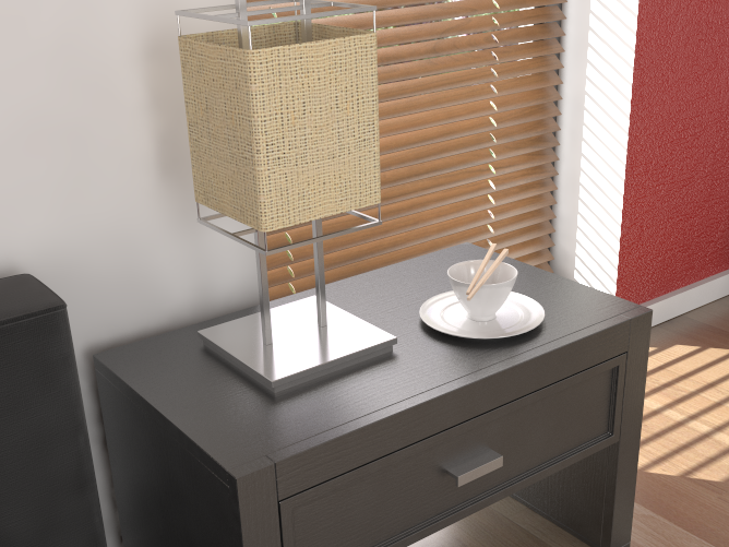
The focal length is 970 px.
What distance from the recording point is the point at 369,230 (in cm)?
201

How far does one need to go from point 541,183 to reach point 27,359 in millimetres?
1446

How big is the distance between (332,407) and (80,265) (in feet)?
1.40

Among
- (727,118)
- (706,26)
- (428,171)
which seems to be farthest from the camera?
(727,118)

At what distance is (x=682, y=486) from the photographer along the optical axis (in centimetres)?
173

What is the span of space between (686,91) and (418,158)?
0.67 metres

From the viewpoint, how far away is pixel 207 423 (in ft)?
3.77

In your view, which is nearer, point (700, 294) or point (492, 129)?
point (492, 129)

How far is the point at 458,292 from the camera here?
136 centimetres

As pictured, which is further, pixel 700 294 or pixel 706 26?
pixel 700 294

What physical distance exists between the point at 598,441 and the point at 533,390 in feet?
0.66

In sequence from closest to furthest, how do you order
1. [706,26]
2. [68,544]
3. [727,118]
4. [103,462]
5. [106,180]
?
[68,544], [106,180], [103,462], [706,26], [727,118]

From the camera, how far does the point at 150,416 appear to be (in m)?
1.21

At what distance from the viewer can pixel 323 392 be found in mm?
1211

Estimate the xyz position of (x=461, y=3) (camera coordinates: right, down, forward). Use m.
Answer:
(0.20, -0.55, 2.00)

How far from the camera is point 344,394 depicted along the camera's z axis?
1.20m

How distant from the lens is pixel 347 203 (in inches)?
47.5

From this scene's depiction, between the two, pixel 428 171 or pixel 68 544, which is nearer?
pixel 68 544

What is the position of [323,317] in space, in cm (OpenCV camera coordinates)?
(-6, 6, 135)

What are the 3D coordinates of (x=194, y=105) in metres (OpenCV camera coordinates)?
(-0.21, -0.21, 1.21)

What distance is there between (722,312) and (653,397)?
1.69 ft

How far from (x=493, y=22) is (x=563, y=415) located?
3.26ft

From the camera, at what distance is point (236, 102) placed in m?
1.12
